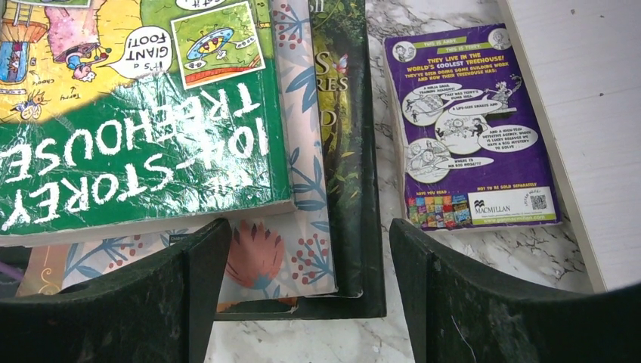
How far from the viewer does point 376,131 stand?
13.43 inches

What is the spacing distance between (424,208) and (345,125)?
0.396 feet

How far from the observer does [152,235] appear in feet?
0.490

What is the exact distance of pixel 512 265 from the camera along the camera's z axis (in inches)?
11.34

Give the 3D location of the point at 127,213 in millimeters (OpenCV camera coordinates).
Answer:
(-77, 12, 127)

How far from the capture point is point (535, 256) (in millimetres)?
286

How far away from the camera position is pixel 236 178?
0.130 metres

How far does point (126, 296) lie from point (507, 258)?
1.003 feet

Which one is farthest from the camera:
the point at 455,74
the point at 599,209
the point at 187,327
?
the point at 455,74

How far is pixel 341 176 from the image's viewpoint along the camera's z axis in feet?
0.677

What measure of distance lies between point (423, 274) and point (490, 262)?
230mm

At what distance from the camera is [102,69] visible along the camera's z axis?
14.6cm

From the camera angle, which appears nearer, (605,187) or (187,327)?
(187,327)

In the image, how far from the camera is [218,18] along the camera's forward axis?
5.93 inches

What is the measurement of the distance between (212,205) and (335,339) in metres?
0.231

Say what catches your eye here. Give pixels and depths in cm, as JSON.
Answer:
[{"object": "tilted green book", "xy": [136, 136], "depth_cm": 13.6}, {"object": "black book", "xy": [348, 151], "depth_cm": 20.9}, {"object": "purple book", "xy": [469, 128], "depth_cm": 29.9}, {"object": "floral book", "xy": [302, 190], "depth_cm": 16.0}]

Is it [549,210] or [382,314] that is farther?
[549,210]

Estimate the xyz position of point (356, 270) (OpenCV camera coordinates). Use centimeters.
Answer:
(2.0, 5.1, 19.3)
